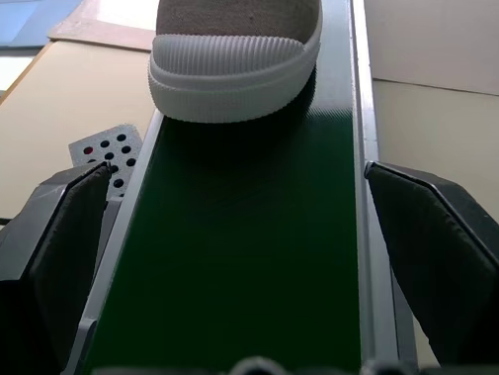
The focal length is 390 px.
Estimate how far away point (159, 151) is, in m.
0.164
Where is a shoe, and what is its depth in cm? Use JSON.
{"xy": [237, 41], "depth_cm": 14.7}
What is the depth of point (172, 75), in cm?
15.4
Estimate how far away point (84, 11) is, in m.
0.350
